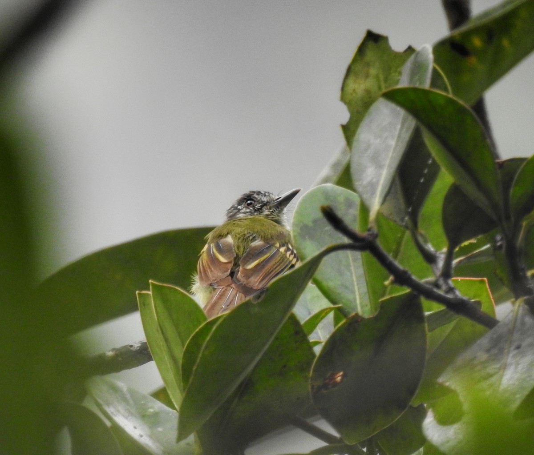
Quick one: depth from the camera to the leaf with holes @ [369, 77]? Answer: About 58.6 centimetres.
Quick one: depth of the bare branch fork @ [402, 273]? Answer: About 49.3 centimetres.
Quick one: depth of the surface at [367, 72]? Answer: About 58.5 centimetres.
